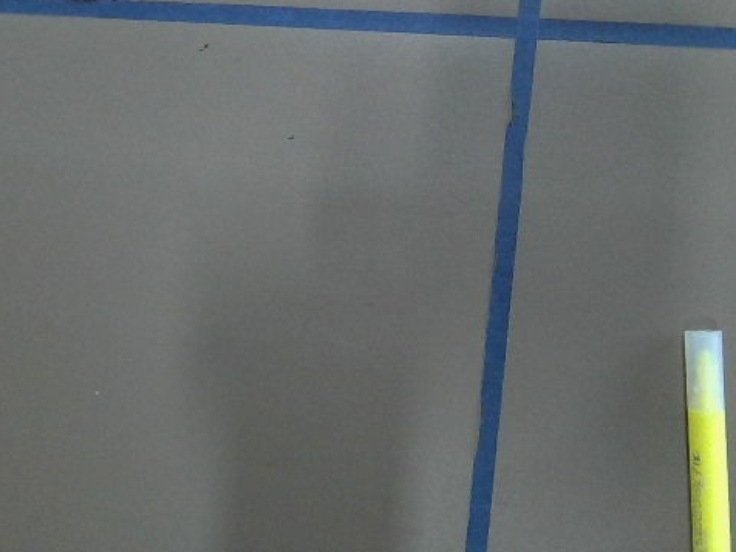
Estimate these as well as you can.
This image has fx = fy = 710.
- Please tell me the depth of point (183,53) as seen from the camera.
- 36.2 cm
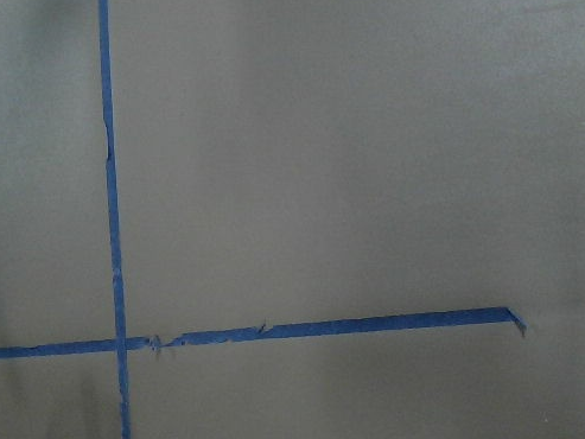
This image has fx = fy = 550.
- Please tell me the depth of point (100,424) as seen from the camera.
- 45.7 cm
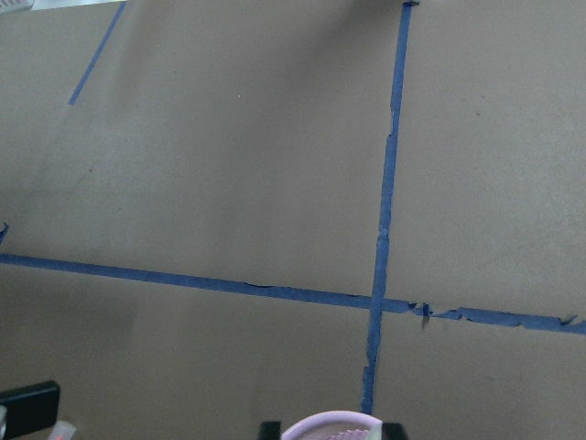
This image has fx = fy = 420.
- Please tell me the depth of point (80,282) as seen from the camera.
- 40.1 cm
